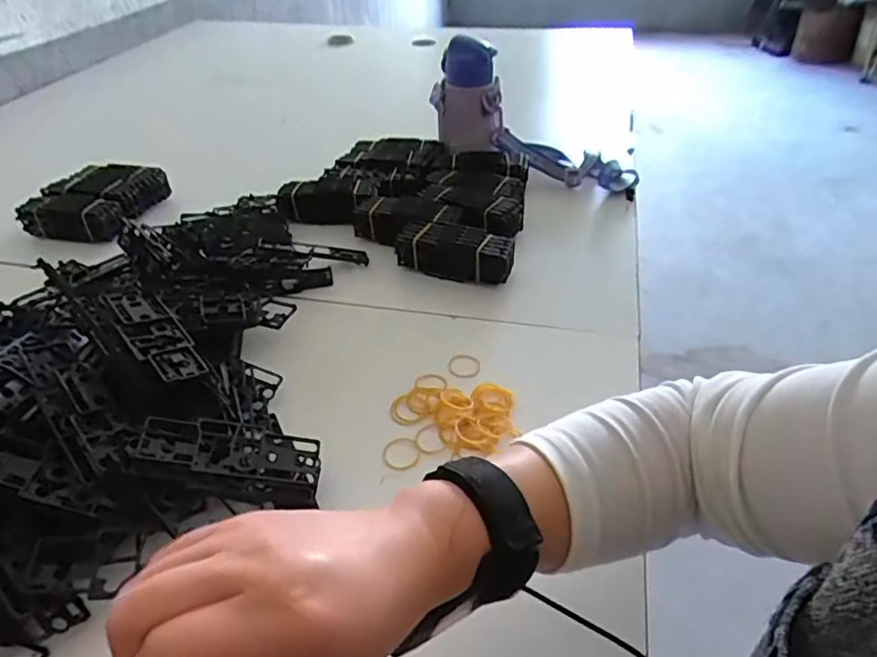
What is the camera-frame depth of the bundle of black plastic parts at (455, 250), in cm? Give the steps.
Edges: (395, 242), (513, 262)
Real size across the line of sight ~ 13.3 cm
Size in pixels = sqrt((513 - 395)**2 + (262 - 242)**2) = 120 px
Focal length ~ 600 px
Distance = focal length * real size / size in pixels = 600 * 13.3 / 120 = 66.5 cm
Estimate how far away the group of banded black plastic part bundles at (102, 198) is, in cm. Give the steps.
Edges: (30, 234), (164, 171)
Real size across the line of sight ~ 19.7 cm
Size in pixels = sqrt((164 - 30)**2 + (234 - 171)**2) = 148 px
Distance = focal length * real size / size in pixels = 600 * 19.7 / 148 = 79.9 cm
